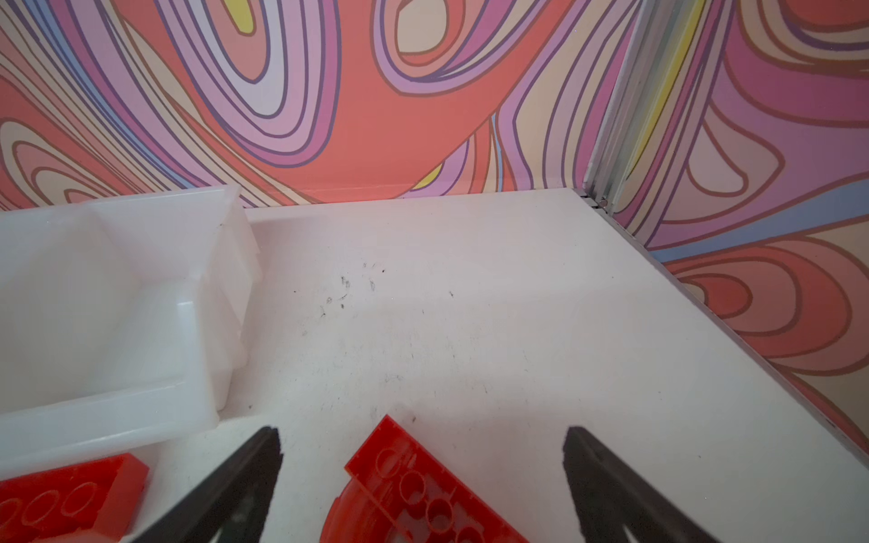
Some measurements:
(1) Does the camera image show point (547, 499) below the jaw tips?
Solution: Yes.
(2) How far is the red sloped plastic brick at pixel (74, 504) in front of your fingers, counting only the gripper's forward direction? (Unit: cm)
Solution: Roughly 2.3 cm.
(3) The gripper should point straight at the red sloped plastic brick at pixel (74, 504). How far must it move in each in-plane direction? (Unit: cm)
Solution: 16.3 cm to the left, 7.2 cm down.
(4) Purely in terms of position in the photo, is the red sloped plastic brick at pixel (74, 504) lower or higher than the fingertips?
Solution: Lower.
